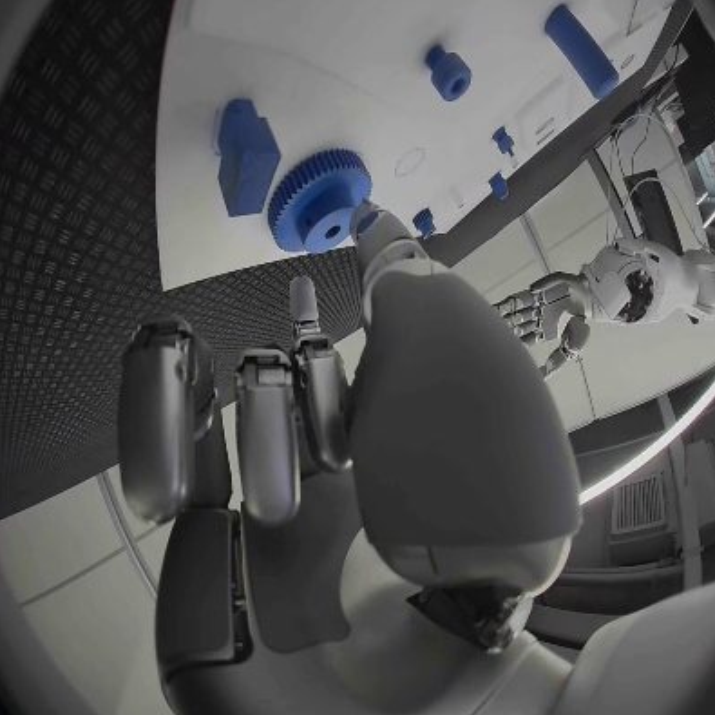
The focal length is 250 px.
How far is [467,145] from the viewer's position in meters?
0.16

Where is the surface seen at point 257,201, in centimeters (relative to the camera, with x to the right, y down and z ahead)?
(-3.2, -3.9, 6.9)

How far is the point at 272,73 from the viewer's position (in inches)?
2.22

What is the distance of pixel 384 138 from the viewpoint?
0.12m

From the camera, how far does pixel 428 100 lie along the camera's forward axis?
0.10 m

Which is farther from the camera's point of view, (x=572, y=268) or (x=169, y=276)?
(x=572, y=268)

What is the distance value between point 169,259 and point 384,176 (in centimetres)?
14.1

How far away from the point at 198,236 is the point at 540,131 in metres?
0.32

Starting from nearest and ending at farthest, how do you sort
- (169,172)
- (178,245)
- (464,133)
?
(169,172)
(178,245)
(464,133)

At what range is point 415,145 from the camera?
0.438 feet

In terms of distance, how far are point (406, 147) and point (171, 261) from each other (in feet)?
0.49

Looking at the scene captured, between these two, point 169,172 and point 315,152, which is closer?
point 169,172

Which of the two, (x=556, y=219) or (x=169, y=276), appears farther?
(x=556, y=219)

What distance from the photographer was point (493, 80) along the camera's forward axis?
96mm

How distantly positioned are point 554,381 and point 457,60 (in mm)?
1748

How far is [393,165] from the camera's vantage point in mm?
143

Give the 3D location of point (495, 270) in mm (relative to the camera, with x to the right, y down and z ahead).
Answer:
(894, -438, 1400)

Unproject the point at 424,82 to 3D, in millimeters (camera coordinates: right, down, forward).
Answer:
(32, -105, 85)

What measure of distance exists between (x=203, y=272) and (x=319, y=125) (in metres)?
0.10

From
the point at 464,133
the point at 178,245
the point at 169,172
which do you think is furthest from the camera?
the point at 464,133

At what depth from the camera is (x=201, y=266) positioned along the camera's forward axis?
0.12 meters

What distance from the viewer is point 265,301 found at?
0.787 feet

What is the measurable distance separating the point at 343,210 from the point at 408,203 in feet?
0.40
